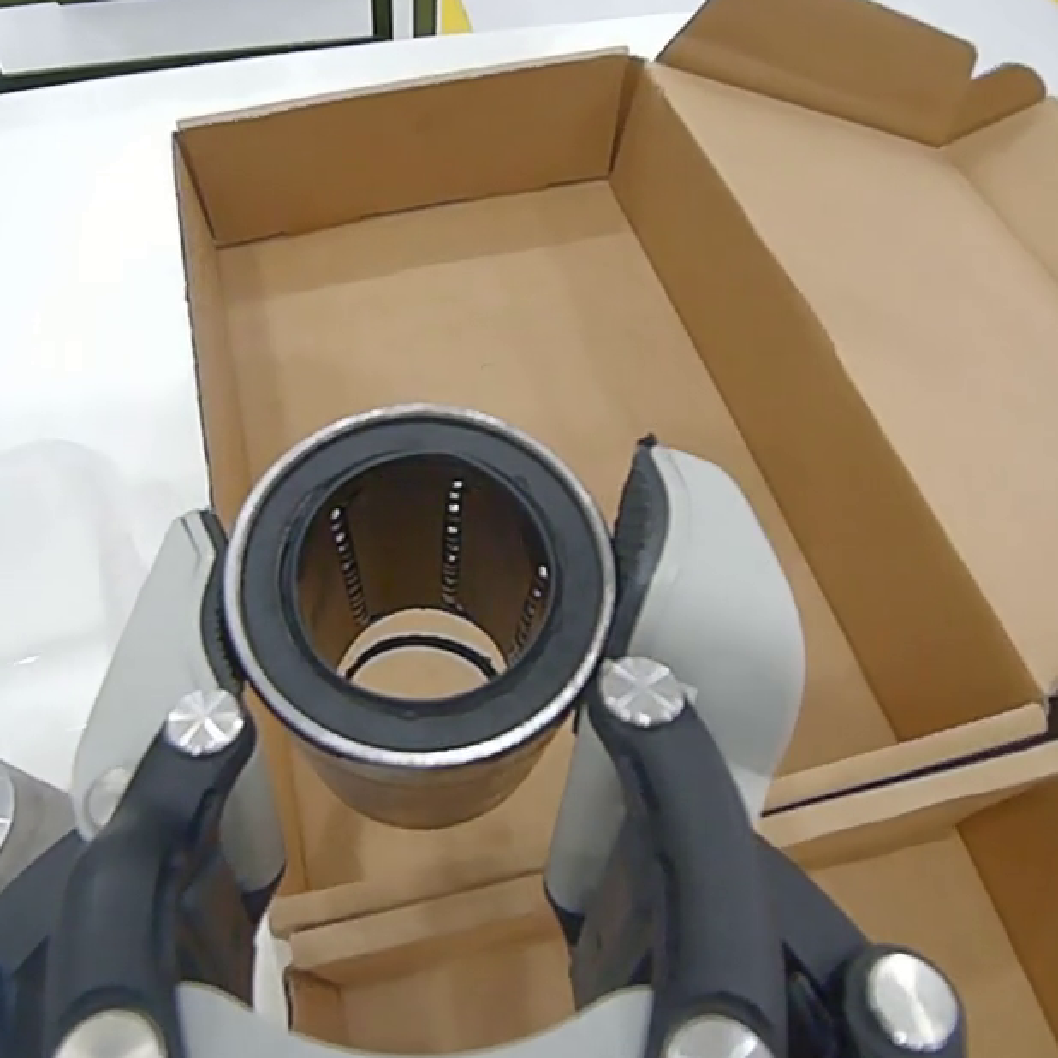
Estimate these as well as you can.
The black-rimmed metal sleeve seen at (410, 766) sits 10 centimetres from the camera.
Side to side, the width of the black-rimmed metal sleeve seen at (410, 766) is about 5 centimetres.
